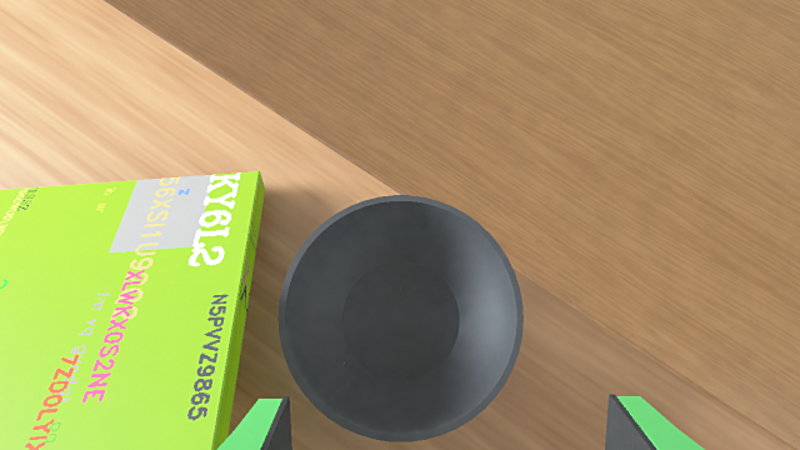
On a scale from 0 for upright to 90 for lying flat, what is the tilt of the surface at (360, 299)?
90°
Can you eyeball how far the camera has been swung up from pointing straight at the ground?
16°
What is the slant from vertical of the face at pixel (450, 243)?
39°
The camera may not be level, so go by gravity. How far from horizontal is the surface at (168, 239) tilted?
27°
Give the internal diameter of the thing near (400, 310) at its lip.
79mm
